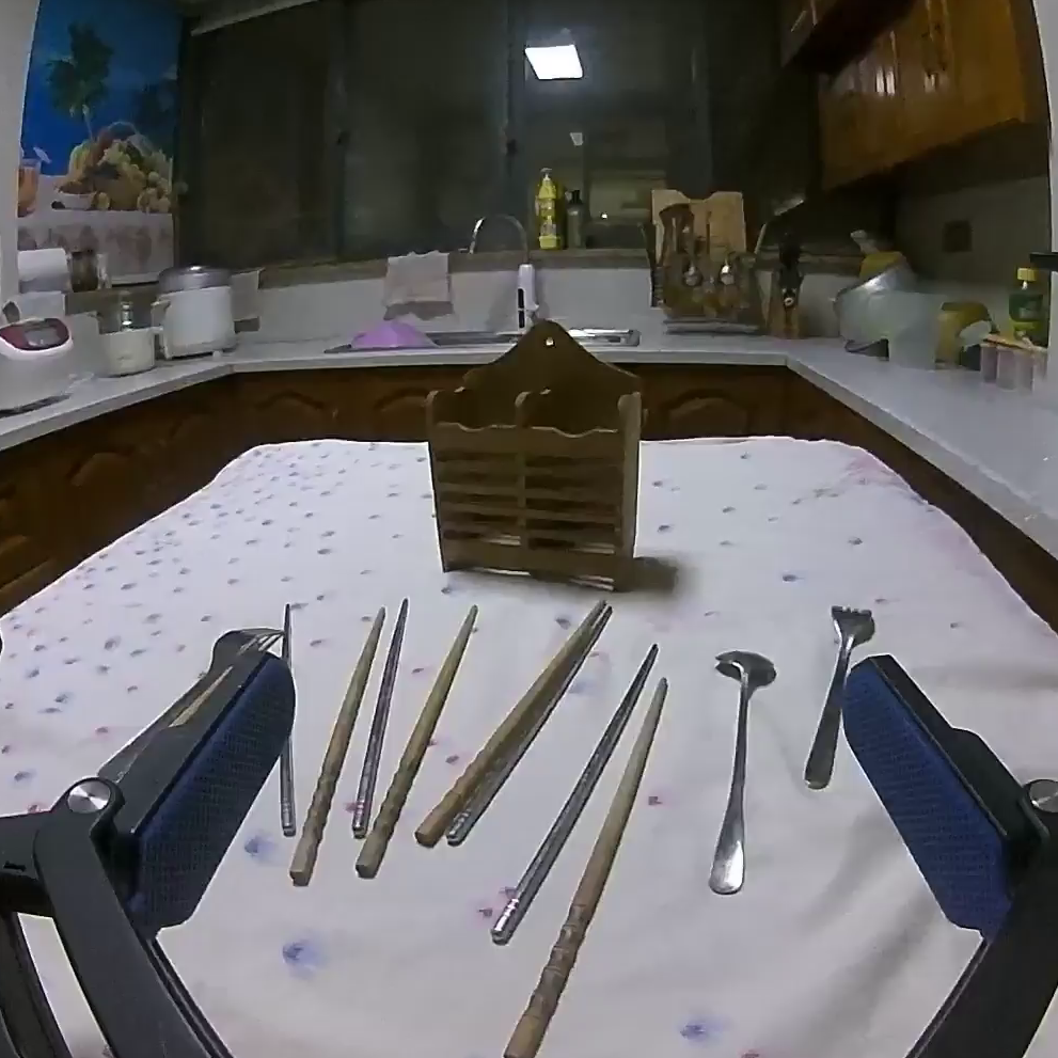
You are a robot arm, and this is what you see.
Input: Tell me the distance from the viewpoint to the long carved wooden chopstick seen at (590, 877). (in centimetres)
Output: 22.1
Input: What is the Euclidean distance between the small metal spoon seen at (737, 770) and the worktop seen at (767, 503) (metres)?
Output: 0.377
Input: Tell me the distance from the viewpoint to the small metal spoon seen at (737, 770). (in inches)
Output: 10.9
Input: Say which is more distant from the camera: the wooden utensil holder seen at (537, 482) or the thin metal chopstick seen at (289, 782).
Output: wooden utensil holder
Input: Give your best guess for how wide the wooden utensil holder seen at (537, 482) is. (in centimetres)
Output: 15.2
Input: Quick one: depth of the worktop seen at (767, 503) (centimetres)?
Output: 62.0
